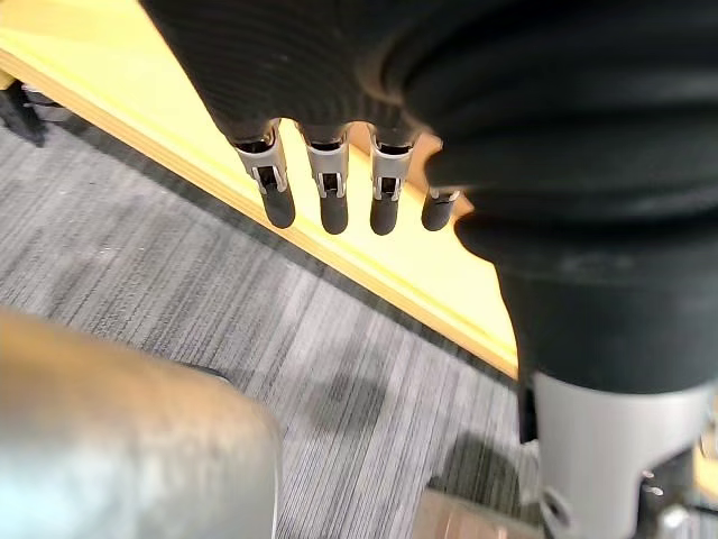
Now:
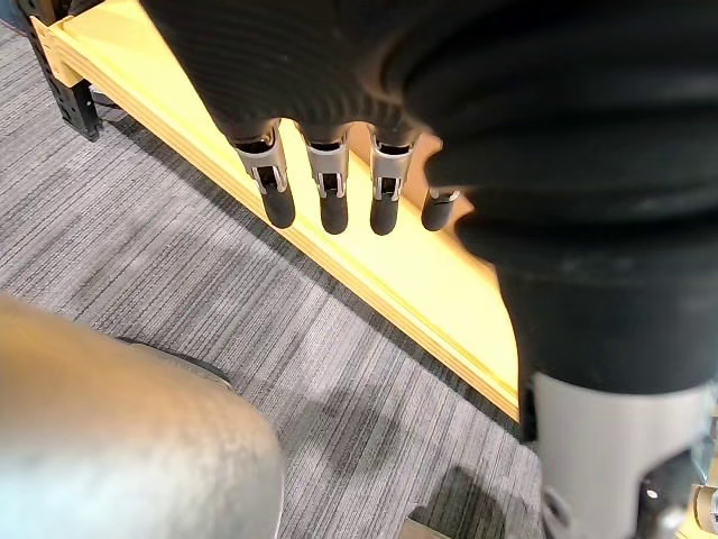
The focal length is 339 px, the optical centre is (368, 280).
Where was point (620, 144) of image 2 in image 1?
on the gripper
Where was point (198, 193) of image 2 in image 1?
[164, 189]
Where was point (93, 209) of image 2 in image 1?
[54, 220]
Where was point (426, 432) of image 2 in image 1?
[433, 403]
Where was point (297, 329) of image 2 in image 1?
[292, 318]
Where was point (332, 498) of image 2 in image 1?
[349, 480]
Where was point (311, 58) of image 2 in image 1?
on the gripper
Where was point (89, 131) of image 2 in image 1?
[33, 136]
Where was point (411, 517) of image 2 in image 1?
[427, 486]
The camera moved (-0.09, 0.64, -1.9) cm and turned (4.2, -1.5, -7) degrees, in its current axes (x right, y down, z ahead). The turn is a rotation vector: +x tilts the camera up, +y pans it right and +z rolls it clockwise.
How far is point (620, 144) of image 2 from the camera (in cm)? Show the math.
Match in image 1: it moves with the camera, so can't triangulate
Depth by eye ≈ 4.7 cm
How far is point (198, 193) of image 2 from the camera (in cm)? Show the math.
Match in image 1: (164, 189)
Lens distortion: small
Without the rotation = (164, 189) rotated by (-4.2, 1.5, 7) degrees = (190, 194)
Shift in x = 190 - 198 = -8 px, too small to triangulate
Depth by eye ≈ 54.1 cm
